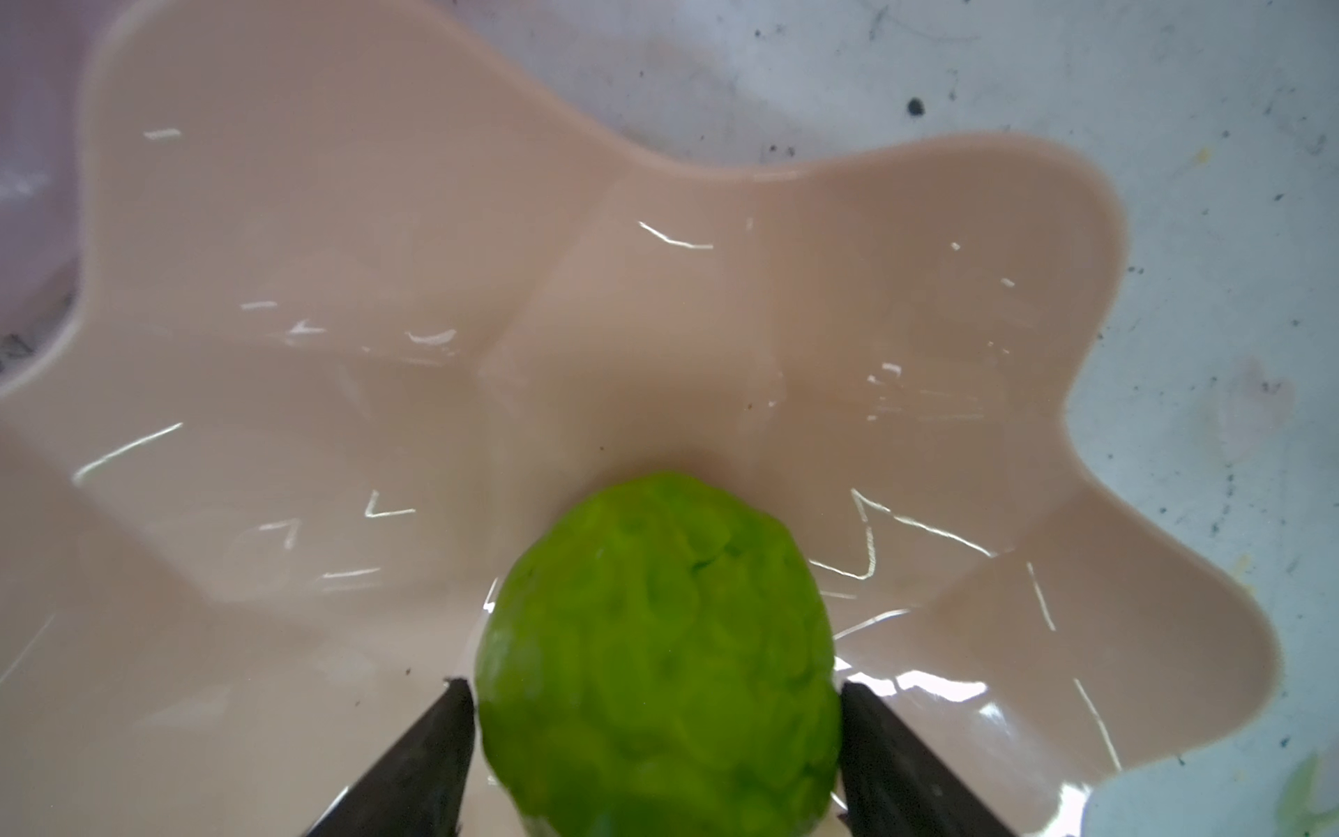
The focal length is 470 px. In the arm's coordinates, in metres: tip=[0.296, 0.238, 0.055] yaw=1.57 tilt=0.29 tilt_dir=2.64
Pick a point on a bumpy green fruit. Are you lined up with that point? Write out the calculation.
Bumpy green fruit: pixel (656, 653)
Where the gripper would land: (629, 596)
Offset right in the image ≈ -0.001 m
Offset up in the image ≈ 0.025 m, ignoring height (the point only appears below the landing spot because of the viewpoint)
Image right, in the arm's axes = (cos(yaw), sin(yaw)) = (cos(1.57), sin(1.57)) = (0.001, 1.000)
Image up, in the arm's axes = (-sin(yaw), cos(yaw)) = (-1.000, 0.001)
Move = offset right × image right + offset up × image up = -0.001 × (0.001, 1.000) + 0.025 × (-1.000, 0.001) = (-0.025, -0.001) m
Target = tip + move = (0.296, 0.238) + (-0.025, -0.001) = (0.271, 0.237) m
Distance to move = √((-0.025)² + (-0.001)²) = 0.025 m
Lined up (within 0.02 m)? 0.025 ≥ 0.02, so no
